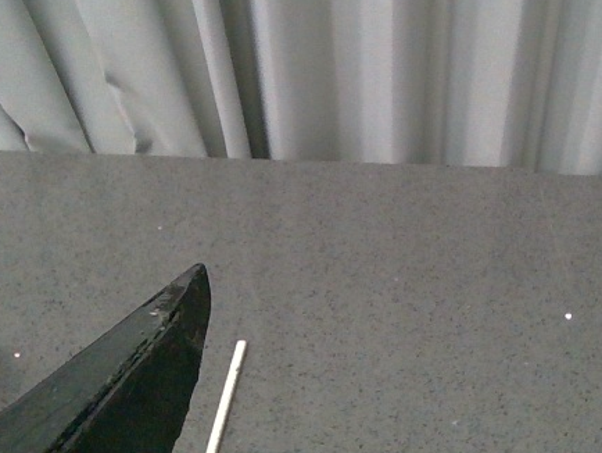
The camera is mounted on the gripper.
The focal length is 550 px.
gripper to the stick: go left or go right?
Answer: Left
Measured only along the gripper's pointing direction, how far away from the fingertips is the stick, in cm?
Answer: About 16.5 cm
